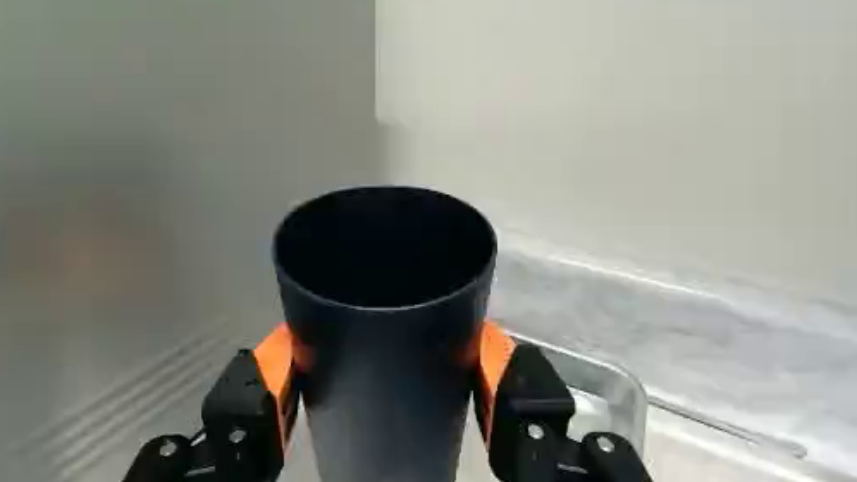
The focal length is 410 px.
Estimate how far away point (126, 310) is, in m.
0.20
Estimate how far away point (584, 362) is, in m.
0.32
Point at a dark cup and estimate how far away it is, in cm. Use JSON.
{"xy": [384, 269], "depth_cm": 19.5}
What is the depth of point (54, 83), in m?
0.15
